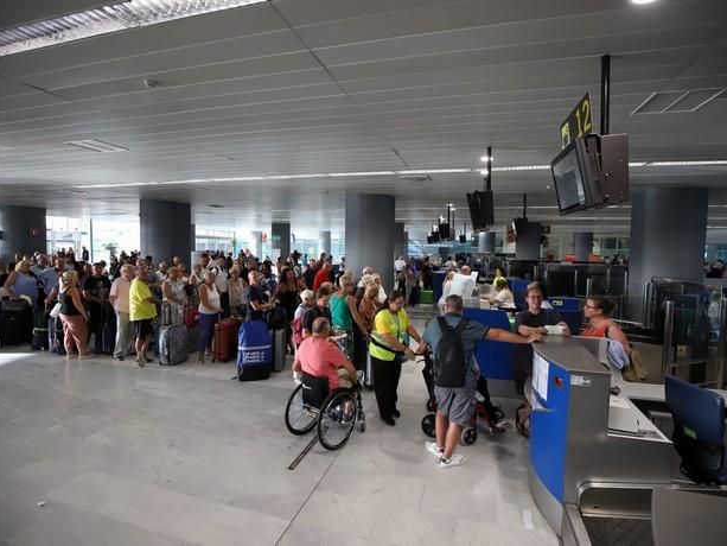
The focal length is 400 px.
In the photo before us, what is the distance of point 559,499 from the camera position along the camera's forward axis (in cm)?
275

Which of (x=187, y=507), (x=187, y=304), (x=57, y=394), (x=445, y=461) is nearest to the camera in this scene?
(x=187, y=507)

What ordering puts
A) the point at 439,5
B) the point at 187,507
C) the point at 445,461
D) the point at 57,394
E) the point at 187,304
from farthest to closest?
the point at 187,304, the point at 57,394, the point at 445,461, the point at 187,507, the point at 439,5

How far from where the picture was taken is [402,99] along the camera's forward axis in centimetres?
418

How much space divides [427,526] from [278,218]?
2016 centimetres

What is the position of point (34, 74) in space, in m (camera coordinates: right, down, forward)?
(-3.03, -1.83, 3.76)

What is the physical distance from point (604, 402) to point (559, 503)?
2.58 feet

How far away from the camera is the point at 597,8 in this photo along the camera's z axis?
8.21ft

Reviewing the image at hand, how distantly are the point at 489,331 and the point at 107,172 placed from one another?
8814 mm

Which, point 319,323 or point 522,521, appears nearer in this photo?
point 522,521

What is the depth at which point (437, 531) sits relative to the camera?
2.84 metres

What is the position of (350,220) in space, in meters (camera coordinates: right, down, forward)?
(-0.38, -1.53, 11.70)

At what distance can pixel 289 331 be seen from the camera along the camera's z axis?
766 cm

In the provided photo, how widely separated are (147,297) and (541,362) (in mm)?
5968

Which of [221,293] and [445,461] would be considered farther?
[221,293]

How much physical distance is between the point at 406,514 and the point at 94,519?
2.26m

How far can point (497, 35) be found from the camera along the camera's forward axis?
2.86 meters

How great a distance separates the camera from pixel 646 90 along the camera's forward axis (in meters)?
3.76

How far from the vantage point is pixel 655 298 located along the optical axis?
7438 mm

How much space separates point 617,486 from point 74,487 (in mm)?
4070

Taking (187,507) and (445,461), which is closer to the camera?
(187,507)

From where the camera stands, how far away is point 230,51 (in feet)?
10.5

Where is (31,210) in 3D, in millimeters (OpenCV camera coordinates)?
(-13517, -2538, 16591)
